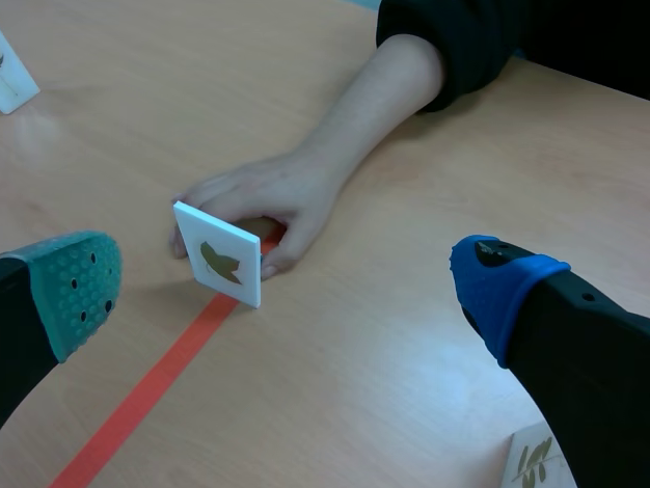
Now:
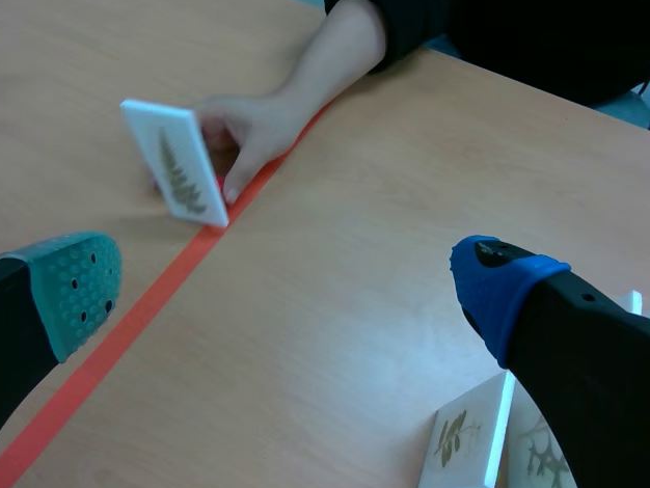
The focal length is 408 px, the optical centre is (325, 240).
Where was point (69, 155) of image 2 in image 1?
[145, 161]
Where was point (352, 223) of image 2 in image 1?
[420, 232]
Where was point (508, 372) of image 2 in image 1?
hidden
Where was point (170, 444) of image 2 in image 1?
[240, 449]
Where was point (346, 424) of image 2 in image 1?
[415, 441]
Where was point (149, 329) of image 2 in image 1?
[219, 333]
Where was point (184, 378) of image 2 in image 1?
[253, 383]
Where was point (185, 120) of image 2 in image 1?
moved
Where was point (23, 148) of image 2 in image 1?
[105, 155]
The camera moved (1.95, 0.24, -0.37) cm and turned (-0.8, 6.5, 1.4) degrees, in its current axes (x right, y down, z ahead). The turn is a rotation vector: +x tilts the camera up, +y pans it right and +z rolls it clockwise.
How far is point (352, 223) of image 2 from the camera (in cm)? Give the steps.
Same point in image 1: (420, 232)
Lens distortion: small
Corrected for the turn = (420, 232) rotated by (0.8, -6.5, -1.4) degrees = (372, 225)
Shift in x = 372 - 352 = 20 px
Pixels from centre = 372 - 325 = 47 px
Depth = (focal length * move right - pixels from centre * move ahead) / shift = (408 * 1.95 - 47 * (-0.37)) / 20 = (795.6 - (-17.39)) / 20 = 812.99 / 20 = 40.6 cm
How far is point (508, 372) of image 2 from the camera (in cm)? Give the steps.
Same point in image 1: hidden, so can't triangulate
Depth by eye: about 23.5 cm
